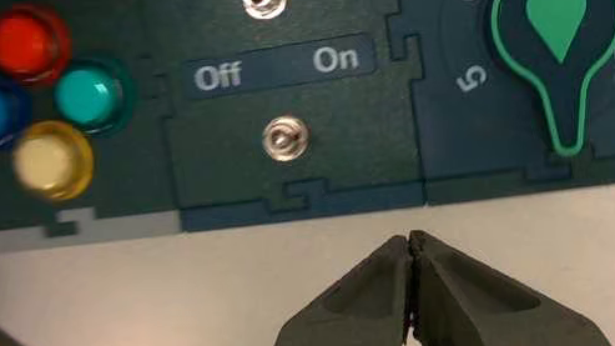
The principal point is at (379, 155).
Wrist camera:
How is the bottom switch positioned relative to the camera? Give its x, y, z in cm, where the axes are x right, y down, z forward. (-3.7, -0.6, 20.2)
